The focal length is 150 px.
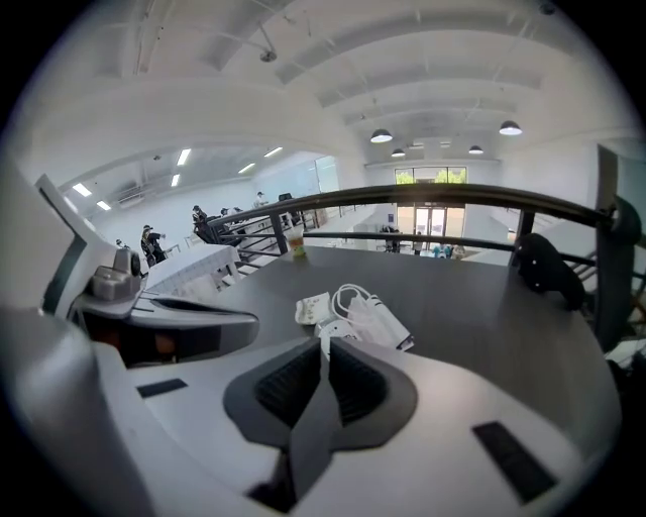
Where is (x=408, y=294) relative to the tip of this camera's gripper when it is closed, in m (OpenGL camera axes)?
(0.235, -0.029, -0.275)

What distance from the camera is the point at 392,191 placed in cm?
59.5

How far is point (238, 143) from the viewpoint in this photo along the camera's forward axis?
2045 mm

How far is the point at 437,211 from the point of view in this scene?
584.0cm

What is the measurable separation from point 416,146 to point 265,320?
25.290ft

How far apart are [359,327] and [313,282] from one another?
0.932ft

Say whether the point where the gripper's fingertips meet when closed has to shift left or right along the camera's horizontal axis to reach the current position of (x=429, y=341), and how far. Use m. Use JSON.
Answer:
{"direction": "right", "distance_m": 0.210}

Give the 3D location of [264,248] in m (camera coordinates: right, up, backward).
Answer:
(-1.170, 0.298, -2.894)

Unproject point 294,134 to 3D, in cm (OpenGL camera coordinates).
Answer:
(-70.5, 303.2, -293.0)

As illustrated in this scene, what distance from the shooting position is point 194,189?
4850mm

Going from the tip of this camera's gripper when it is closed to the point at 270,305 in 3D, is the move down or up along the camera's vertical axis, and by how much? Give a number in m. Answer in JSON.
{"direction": "down", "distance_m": 0.070}

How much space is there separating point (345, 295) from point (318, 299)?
3.63 inches

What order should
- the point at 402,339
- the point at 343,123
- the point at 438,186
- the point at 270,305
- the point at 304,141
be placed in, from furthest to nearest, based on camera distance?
the point at 343,123
the point at 304,141
the point at 438,186
the point at 270,305
the point at 402,339

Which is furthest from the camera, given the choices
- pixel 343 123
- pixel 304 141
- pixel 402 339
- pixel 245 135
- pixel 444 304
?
pixel 343 123

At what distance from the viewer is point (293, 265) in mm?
668

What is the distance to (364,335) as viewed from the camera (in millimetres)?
238

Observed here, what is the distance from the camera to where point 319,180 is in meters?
5.528

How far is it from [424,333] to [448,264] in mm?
362

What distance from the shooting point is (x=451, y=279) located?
397 mm

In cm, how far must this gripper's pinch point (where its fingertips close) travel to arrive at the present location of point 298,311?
24.1

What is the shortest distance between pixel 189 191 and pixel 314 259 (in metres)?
7.410

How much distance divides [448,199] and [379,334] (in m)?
0.607

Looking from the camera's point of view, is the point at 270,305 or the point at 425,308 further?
the point at 270,305

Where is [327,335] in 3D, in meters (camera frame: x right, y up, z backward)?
(0.005, -0.118, -0.239)

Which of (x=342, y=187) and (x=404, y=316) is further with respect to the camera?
(x=342, y=187)

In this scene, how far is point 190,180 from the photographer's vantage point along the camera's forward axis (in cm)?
459.6
